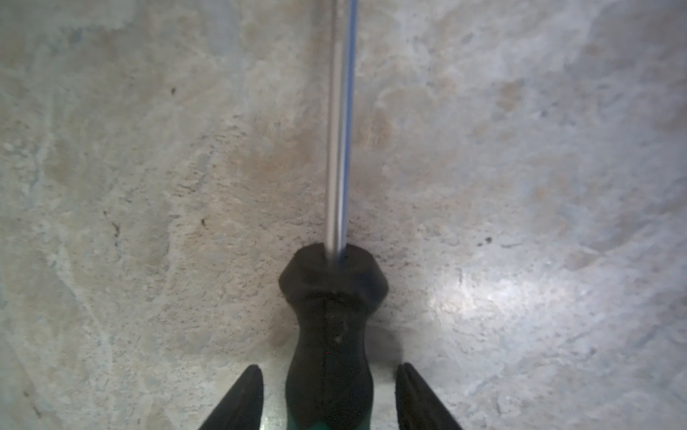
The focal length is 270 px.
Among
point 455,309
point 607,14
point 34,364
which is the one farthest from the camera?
point 34,364

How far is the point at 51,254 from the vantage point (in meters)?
0.097

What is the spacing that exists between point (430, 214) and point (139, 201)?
94 mm

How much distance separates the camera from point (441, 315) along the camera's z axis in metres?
0.089

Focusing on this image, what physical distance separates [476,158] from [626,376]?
0.084 metres

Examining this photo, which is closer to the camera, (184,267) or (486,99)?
(486,99)

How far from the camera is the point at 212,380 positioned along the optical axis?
106 mm

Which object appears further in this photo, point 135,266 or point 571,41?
point 135,266

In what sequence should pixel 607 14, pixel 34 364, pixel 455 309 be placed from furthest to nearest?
pixel 34 364
pixel 455 309
pixel 607 14

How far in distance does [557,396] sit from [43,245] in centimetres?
19.1

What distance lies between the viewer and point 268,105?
76 millimetres

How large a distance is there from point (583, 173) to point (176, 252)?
12.5 cm

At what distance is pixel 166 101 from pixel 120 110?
16 millimetres

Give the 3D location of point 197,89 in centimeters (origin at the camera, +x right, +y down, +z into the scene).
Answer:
(-4.2, -3.4, 7.6)

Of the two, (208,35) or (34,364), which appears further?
(34,364)

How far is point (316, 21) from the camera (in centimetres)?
6.9

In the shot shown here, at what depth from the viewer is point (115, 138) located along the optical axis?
0.082 metres

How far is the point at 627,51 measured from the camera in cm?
6.6

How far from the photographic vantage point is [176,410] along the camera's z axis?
0.113 meters

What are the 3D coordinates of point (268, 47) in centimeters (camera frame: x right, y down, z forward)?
(-2.0, -4.2, 7.2)

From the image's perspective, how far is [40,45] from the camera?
0.076 m

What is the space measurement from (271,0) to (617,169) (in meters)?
0.099

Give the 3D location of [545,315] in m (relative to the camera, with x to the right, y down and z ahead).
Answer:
(0.063, 0.029, 0.086)
